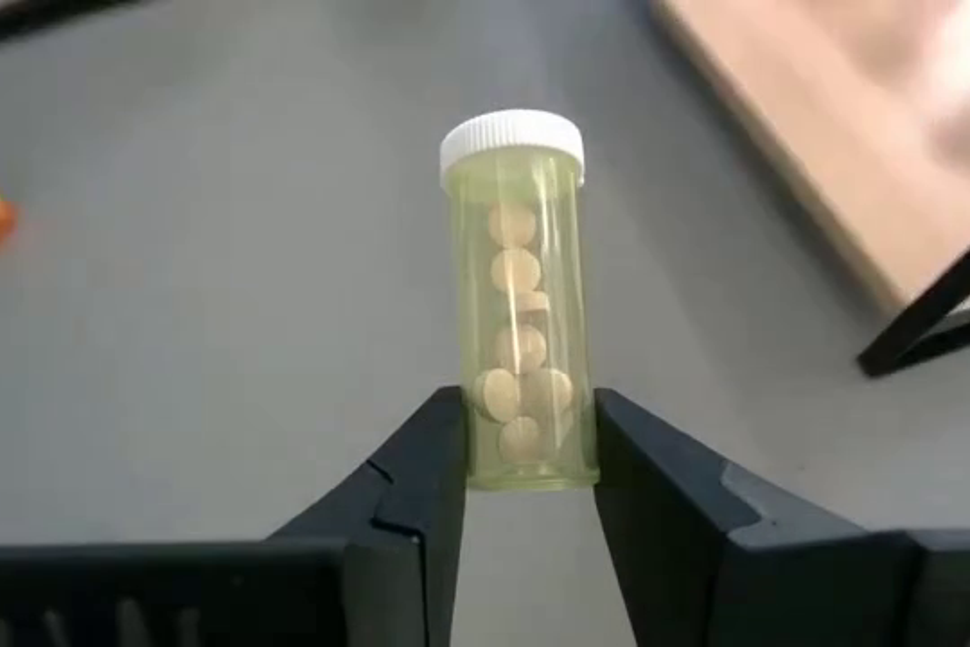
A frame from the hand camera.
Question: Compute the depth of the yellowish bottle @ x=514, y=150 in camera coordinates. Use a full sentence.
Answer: The distance from the camera to the yellowish bottle @ x=514, y=150 is 3.9 inches.

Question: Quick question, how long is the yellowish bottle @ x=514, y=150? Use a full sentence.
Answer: In real life, the yellowish bottle @ x=514, y=150 is about 2.4 inches long.

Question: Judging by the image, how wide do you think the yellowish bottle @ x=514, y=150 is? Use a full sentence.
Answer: The true width of the yellowish bottle @ x=514, y=150 is 0.8 inches.

